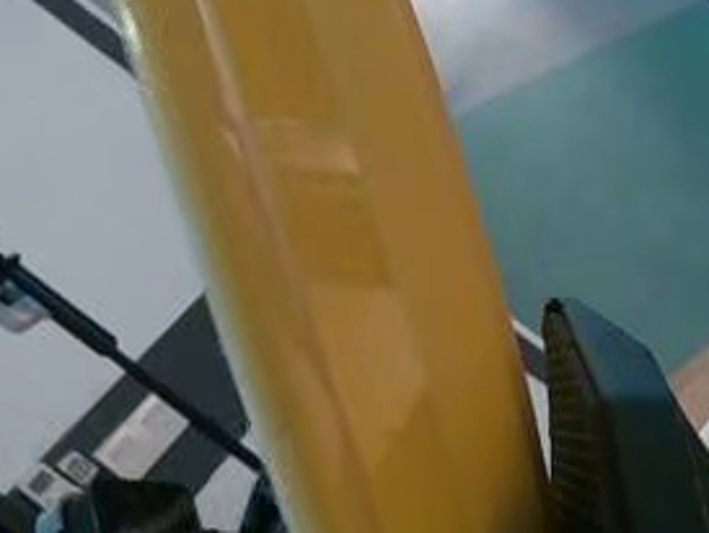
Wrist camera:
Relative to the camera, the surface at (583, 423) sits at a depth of 8.1cm.
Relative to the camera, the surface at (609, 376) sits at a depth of 8.4cm.
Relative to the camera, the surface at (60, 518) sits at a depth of 36.5cm.
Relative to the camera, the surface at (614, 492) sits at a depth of 7.3cm.
